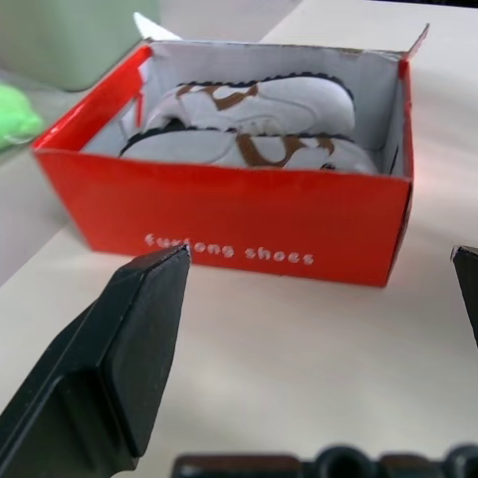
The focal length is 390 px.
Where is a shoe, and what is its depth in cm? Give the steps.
Position in the image: (314, 105)
Endpoints: (156, 105), (353, 105)
Size in pixels = 353 - 156 = 197 px
True size ≈ 14.3 cm
Distance from the camera = focal length × true size / size in pixels = 390 × 14.3 / 197 = 28.3 cm
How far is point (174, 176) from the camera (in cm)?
19.8
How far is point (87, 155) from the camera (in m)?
0.200
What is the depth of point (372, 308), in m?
0.220
